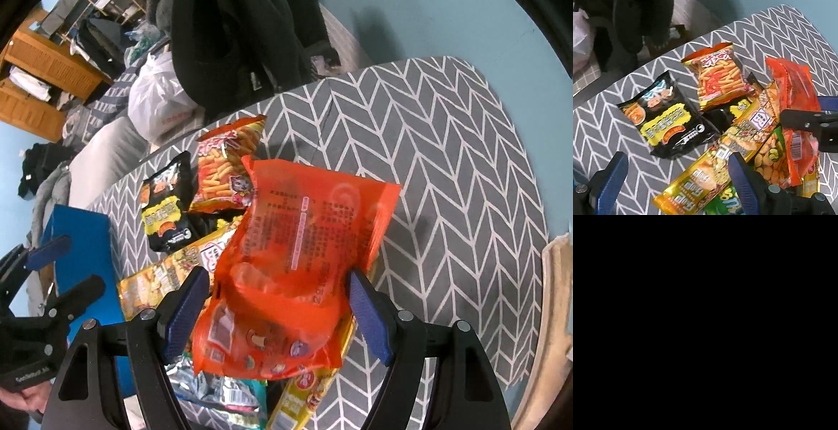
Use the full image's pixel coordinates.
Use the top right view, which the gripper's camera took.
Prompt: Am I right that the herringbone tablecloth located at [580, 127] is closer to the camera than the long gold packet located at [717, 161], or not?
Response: No

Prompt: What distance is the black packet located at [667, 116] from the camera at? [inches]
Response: Around 8.3 inches

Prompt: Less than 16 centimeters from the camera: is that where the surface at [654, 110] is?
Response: No

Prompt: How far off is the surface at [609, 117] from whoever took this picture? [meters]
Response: Around 0.226 meters

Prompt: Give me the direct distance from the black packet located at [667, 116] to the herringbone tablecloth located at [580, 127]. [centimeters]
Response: Around 14.7 centimeters

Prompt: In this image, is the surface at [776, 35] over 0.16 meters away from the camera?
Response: Yes

